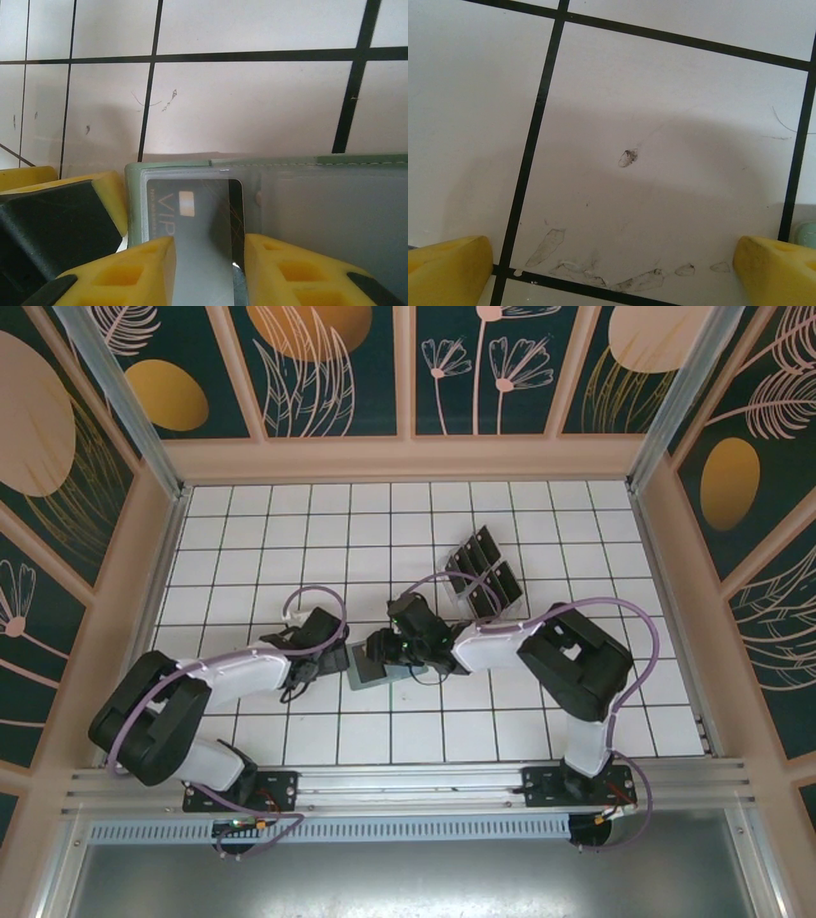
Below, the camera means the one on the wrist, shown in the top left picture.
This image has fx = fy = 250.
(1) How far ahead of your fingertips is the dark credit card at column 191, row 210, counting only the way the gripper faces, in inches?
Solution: 0.9
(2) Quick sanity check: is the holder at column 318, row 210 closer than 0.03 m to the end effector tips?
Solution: No
